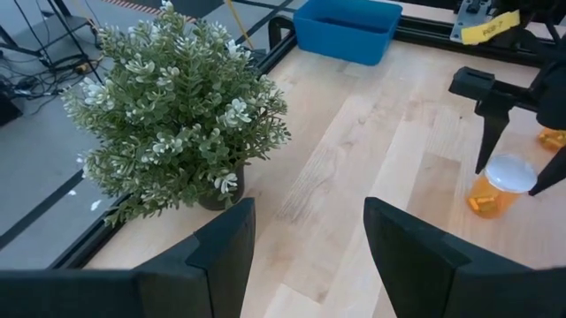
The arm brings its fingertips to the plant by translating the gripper 9.1 cm left, 1.5 cm up and 12.5 cm forward.
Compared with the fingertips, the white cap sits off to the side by 22.2 cm right.
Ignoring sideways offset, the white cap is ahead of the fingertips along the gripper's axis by 17.6 cm.
